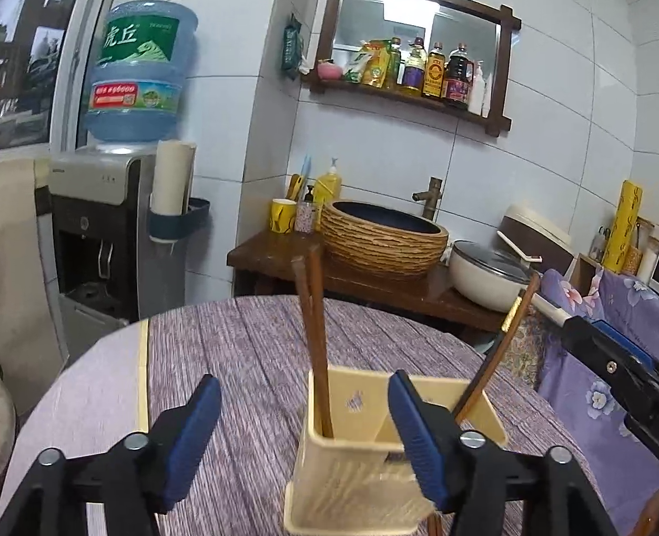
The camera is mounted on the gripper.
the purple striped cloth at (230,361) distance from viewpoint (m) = 0.420
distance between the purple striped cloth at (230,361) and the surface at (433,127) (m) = 1.041
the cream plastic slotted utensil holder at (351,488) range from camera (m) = 0.179
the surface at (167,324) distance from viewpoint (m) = 0.460
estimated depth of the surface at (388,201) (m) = 1.166
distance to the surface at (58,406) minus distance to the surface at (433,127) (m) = -0.806
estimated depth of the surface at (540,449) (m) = 0.347
